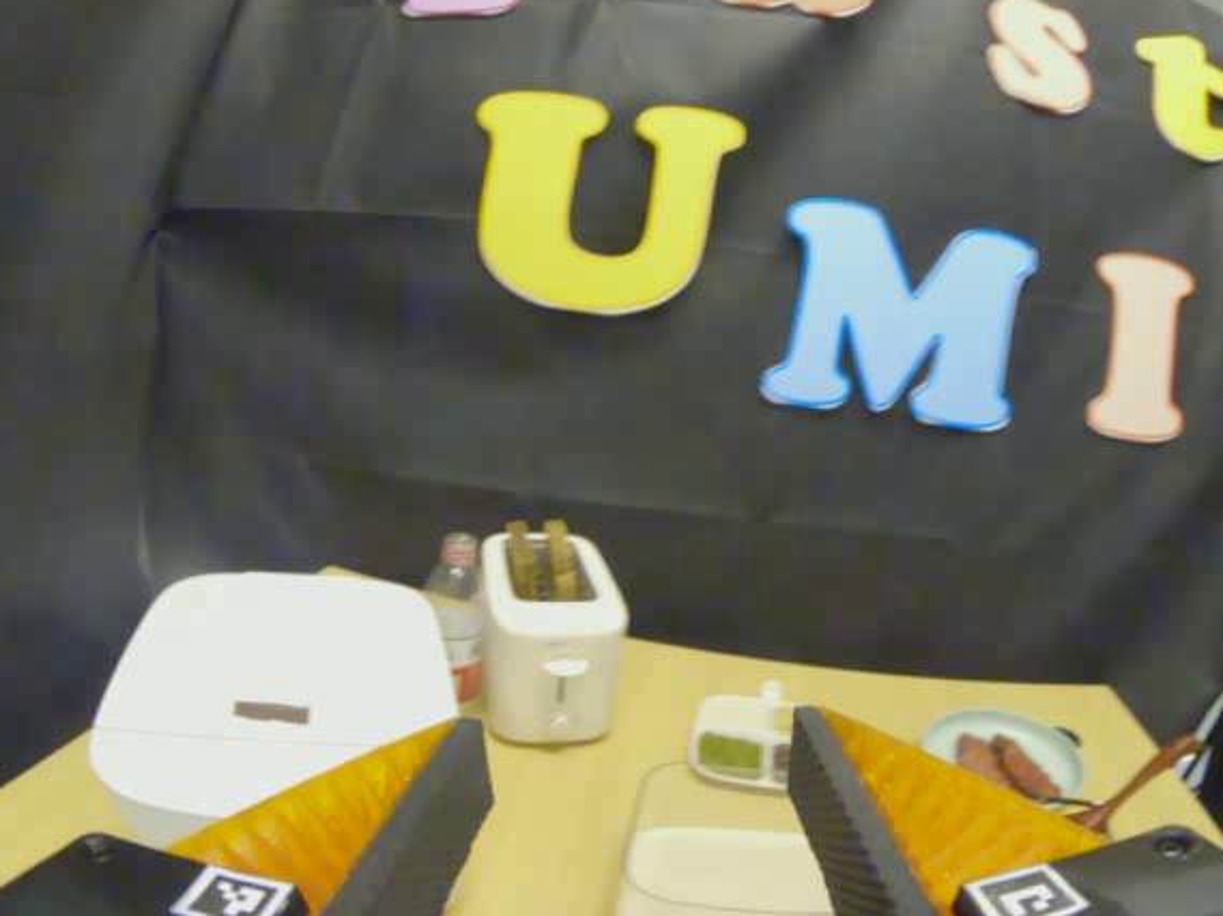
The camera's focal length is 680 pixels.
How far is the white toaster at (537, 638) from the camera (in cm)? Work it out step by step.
Real span: about 14.5 cm
Edges: (484, 638), (624, 638)
Span in the image = 624 - 484 = 140 px
Depth = focal length * real span / span in the image = 680 * 14.5 / 140 = 70.4 cm
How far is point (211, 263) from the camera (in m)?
0.947
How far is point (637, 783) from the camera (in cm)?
65.0
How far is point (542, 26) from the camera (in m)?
0.885
